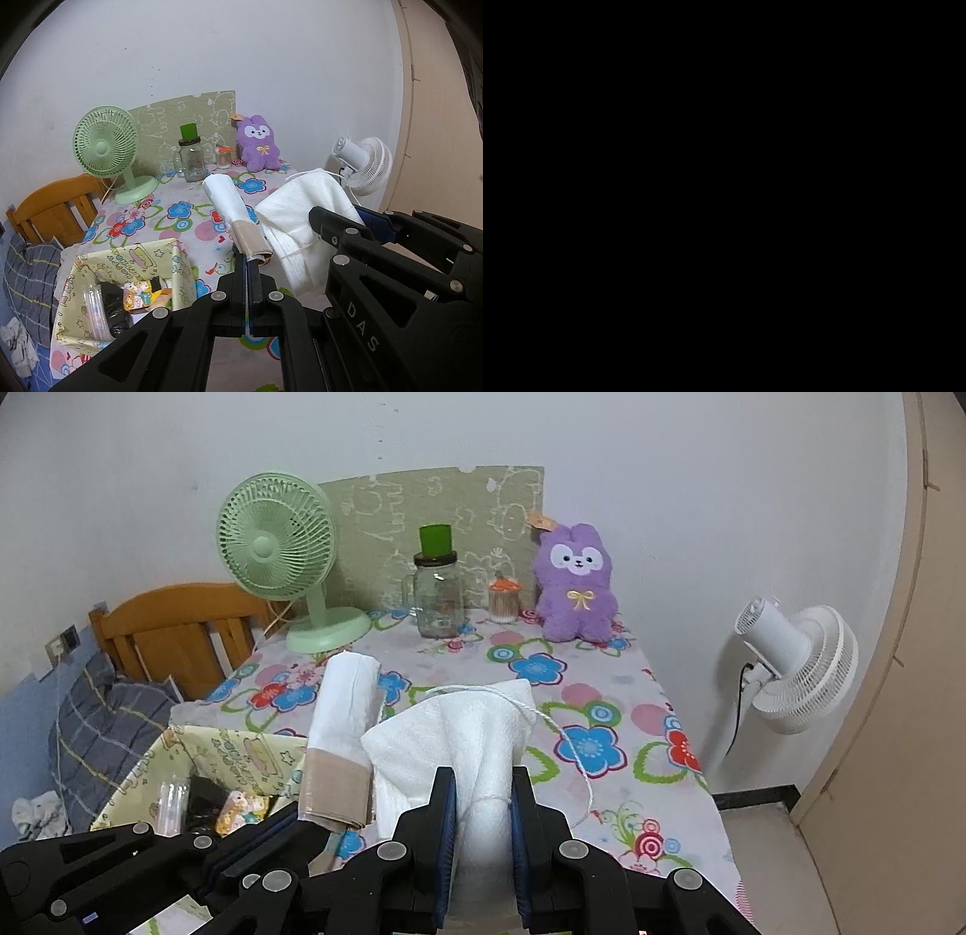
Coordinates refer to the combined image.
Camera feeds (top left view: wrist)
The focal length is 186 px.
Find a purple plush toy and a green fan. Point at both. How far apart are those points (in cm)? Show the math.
Purple plush toy: at (258, 145), depth ≈ 59.5 cm
Green fan: at (105, 147), depth ≈ 36.8 cm
Difference across the image ≈ 41.6 cm
Depth difference = 59.5 − 36.8 = 22.7 cm
Straight-line distance = √(difference across the image² + depth difference²) = √(41.6² + 22.7²) = 47.4 cm
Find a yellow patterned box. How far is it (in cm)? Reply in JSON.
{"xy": [137, 296], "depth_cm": 23.0}
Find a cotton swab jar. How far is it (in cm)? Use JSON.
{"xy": [225, 157], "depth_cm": 63.8}
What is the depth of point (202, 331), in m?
0.056
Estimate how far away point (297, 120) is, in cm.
69.9
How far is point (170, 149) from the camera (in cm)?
64.4
